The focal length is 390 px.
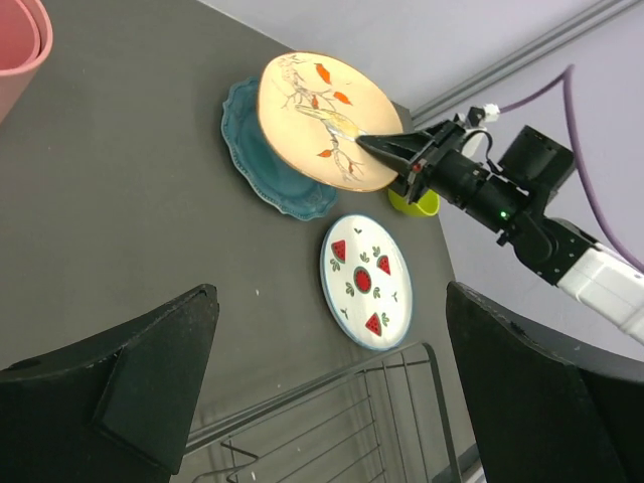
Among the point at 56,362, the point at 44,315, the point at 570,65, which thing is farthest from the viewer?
the point at 570,65

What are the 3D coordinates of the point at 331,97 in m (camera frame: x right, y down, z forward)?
(0.006, -0.189, 0.511)

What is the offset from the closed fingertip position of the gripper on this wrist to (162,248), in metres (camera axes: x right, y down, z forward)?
(-0.164, -0.013, 0.240)

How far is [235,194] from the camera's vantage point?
47.4 cm

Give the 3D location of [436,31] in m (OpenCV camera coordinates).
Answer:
(0.191, -0.369, 0.684)

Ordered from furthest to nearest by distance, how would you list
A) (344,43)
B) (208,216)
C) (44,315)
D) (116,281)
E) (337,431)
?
(344,43) > (337,431) > (208,216) > (116,281) > (44,315)

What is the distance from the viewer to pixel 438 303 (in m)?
0.749

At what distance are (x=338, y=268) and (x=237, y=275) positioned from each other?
16.4 cm

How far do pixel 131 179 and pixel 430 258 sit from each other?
56.6cm

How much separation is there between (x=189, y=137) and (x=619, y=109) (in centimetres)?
71.4

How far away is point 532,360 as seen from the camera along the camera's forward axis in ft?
0.273

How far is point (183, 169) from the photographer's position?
432 millimetres

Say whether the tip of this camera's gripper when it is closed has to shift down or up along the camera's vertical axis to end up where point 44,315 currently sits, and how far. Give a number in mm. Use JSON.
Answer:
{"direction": "down", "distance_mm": 38}

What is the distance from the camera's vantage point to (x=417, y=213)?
702 mm

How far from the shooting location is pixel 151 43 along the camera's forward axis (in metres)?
0.449

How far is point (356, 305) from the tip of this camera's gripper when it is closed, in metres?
0.421

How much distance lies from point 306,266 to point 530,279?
486 millimetres

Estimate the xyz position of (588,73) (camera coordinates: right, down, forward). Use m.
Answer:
(0.478, -0.308, 0.711)

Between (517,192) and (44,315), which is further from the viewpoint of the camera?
(517,192)

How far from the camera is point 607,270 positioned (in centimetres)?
38.4

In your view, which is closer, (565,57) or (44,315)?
(44,315)

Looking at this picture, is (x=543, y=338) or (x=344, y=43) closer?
(x=543, y=338)

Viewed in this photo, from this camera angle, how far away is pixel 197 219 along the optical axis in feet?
1.399

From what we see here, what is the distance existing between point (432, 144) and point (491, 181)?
8.3 cm

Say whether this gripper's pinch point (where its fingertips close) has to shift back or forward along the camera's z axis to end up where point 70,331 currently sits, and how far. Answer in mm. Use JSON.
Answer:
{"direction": "forward", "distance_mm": 164}

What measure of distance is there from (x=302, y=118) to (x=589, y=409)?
45.4 centimetres

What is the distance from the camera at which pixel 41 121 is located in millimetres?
342
